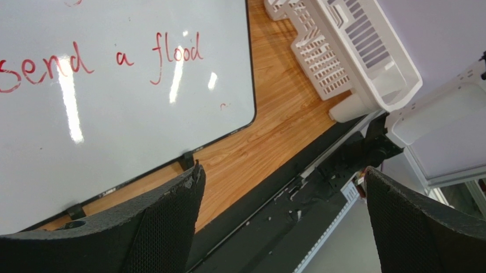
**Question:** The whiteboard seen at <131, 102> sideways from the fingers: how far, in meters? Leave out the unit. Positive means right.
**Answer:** -0.182

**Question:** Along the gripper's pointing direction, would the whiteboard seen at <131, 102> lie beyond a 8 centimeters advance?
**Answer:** yes

